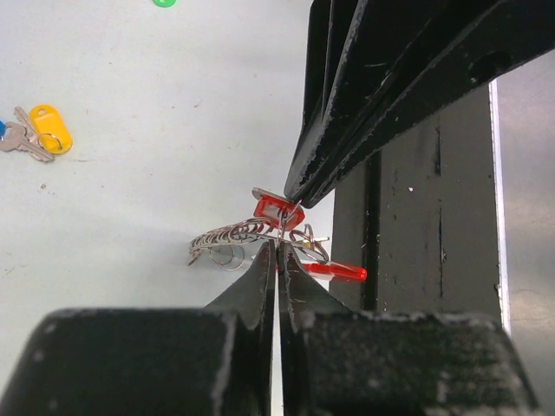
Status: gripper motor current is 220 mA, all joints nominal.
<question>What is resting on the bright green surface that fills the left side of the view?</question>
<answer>The surface is white, not green.</answer>
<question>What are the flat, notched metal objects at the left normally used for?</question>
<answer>Opening locks</answer>
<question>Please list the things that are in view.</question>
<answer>Keys, plastic tag, metal rings, black gripper parts</answer>
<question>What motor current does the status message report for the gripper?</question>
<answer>The reported gripper motor current is 220 mA.</answer>
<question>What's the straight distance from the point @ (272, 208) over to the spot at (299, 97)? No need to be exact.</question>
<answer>0.21 meters.</answer>
